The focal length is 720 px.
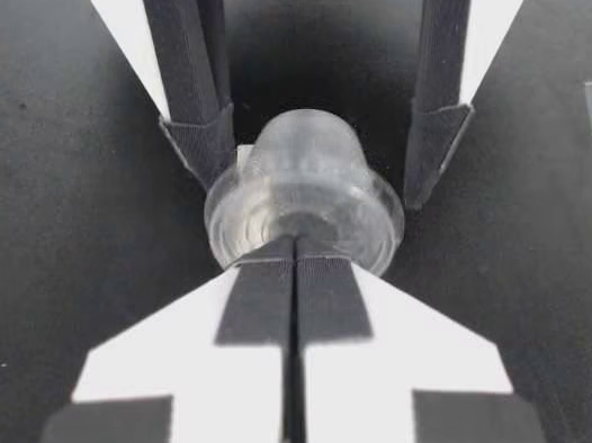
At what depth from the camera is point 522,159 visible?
19.7cm

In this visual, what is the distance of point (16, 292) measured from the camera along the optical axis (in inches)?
7.37

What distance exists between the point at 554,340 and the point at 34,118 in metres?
0.153

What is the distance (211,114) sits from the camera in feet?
0.487

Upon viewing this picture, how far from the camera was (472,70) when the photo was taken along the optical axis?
0.424 feet

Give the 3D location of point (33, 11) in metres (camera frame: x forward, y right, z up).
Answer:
(0.216, -0.079, 0.063)

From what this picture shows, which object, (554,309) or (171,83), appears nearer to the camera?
(171,83)

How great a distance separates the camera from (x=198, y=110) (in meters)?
0.145

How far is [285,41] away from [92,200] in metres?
0.072

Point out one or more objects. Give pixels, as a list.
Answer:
- cup (302, 195)

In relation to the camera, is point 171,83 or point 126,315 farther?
point 126,315

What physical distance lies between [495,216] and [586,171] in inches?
1.15

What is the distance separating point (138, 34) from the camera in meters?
0.131

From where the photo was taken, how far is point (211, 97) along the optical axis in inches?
5.79

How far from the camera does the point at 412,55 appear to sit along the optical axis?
0.685ft

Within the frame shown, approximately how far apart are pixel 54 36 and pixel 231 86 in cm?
5.6

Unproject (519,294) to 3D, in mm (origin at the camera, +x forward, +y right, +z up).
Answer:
(185, 58, -19)
